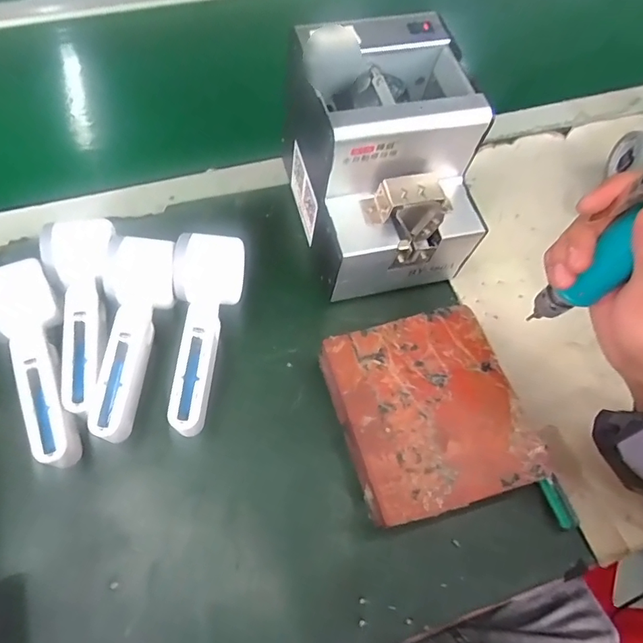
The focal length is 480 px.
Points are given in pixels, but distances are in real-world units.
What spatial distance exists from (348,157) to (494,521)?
0.29m

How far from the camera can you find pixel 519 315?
44.9 cm

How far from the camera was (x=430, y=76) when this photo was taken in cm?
40.9

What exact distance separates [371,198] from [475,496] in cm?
23.5

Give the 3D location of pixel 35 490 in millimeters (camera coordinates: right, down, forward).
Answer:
(-215, 128, 343)

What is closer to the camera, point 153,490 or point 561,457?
point 153,490

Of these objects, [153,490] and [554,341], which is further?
[554,341]

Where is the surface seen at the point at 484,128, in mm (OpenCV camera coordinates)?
(120, -143, 366)

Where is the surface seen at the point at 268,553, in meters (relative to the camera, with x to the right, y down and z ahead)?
(-0.039, 0.169, 0.342)

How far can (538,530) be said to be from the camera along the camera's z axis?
37.0cm

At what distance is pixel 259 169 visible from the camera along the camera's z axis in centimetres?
49.7

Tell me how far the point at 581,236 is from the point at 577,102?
372mm

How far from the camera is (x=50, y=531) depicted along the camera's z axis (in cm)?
33.1

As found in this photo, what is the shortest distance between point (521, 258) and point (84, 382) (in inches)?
16.22

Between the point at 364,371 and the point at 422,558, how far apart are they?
0.463ft

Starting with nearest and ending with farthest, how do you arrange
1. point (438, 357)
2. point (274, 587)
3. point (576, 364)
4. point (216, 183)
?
point (274, 587), point (438, 357), point (576, 364), point (216, 183)

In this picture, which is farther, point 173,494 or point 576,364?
point 576,364

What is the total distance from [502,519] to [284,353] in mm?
213

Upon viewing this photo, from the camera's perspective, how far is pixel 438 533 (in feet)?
1.18

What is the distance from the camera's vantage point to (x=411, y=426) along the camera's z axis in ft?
1.16

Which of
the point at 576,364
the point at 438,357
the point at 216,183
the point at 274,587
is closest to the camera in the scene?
the point at 274,587

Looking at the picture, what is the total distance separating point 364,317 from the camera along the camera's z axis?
43.8 centimetres

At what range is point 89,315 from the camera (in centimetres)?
36.2
